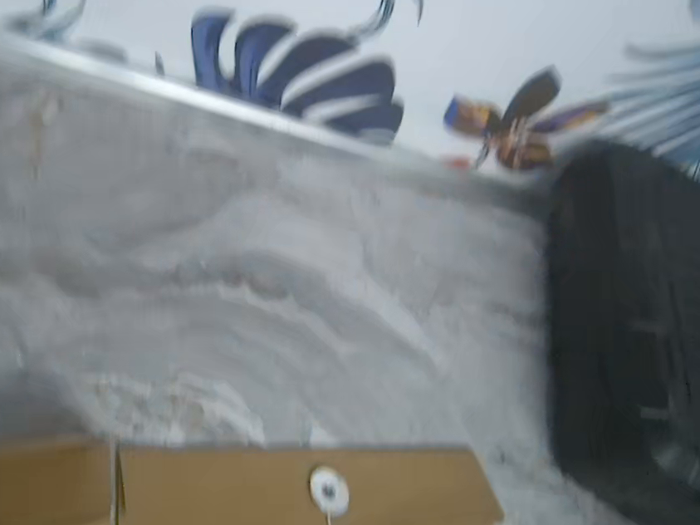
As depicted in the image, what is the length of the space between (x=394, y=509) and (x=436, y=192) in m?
0.257

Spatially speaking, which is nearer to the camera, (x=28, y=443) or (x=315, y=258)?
(x=28, y=443)

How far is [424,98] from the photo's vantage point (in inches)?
19.24

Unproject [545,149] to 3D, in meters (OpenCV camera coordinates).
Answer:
(0.158, -0.090, 0.547)

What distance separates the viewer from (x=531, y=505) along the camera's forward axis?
40.9 cm

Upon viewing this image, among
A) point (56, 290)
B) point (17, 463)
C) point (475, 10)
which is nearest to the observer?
point (17, 463)

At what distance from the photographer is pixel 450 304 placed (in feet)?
1.500

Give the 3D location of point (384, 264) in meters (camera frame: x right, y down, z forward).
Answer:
(0.021, 0.002, 0.441)

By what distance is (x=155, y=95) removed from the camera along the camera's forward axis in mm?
402

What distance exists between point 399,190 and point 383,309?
0.111m

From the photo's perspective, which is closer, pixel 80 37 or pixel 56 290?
pixel 56 290

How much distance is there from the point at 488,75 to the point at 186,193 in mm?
250

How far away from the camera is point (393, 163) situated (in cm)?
50.1

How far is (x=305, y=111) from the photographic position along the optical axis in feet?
1.600

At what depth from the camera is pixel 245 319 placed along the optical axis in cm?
35.4

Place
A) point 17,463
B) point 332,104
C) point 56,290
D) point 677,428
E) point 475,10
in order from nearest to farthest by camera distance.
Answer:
point 17,463, point 56,290, point 677,428, point 475,10, point 332,104

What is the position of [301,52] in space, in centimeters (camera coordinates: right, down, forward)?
(-4.1, -15.1, 44.2)

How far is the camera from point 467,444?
405mm

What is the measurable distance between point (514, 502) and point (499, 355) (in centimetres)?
10.1

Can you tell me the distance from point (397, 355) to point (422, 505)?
0.093m

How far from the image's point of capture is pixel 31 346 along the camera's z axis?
0.892ft

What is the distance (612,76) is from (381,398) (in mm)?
295
